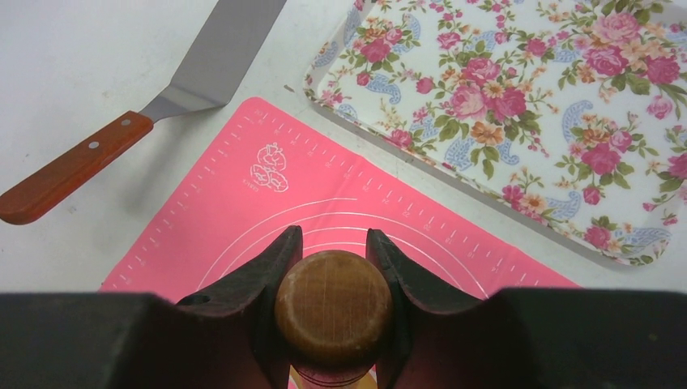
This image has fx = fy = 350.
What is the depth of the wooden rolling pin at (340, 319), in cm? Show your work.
Actual size ≈ 2.5 cm
Opposite edges: (276, 319), (390, 319)
Apparent size = 390 − 276 = 114 px
Depth = focal length × actual size / apparent size = 350 × 2.5 / 114 = 7.7 cm
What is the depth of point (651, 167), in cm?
25.7
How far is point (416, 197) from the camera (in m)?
0.279
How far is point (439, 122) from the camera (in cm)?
28.9
